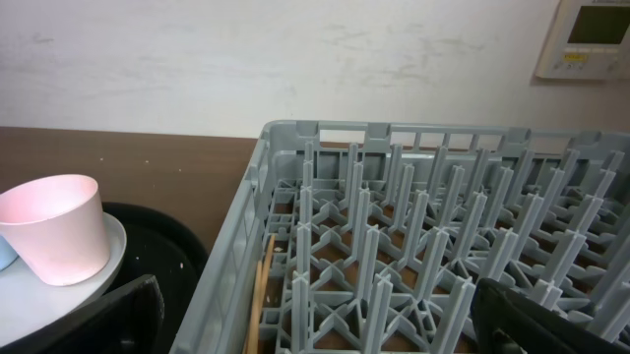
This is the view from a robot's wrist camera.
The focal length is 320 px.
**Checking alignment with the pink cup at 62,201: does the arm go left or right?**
left

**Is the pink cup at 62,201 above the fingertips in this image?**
yes

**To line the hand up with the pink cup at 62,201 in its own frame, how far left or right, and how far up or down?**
24.1 cm to the left / 7.7 cm down

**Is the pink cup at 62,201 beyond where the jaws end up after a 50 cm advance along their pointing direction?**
no

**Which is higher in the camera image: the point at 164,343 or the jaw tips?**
the jaw tips

